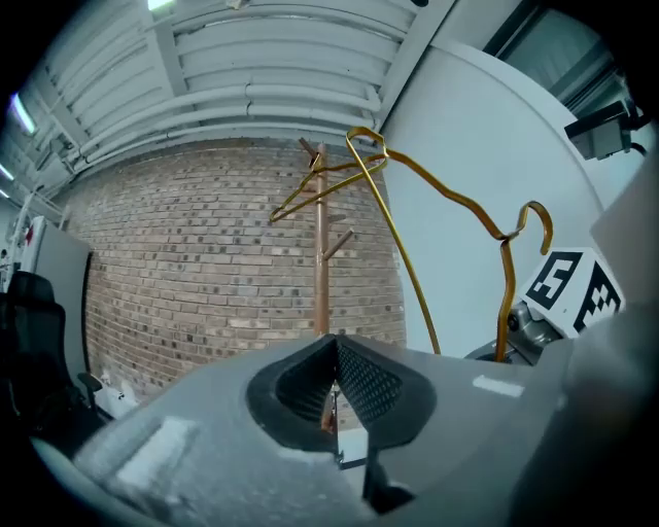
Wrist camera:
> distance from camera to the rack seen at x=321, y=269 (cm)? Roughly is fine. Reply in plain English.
The estimated depth of the rack seen at x=321, y=269 from the camera is 33cm.
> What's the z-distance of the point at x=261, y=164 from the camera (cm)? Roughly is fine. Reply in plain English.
The range from the camera to the point at x=261, y=164 is 95cm.
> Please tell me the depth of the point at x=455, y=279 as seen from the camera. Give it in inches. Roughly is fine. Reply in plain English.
Measured from the camera, the point at x=455, y=279 is 23in away.
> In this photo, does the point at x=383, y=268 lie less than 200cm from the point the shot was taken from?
Yes
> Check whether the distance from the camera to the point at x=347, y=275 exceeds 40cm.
Yes
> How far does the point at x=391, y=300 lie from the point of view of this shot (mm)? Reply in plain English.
Seen from the camera, the point at x=391, y=300 lies at a depth of 917mm.
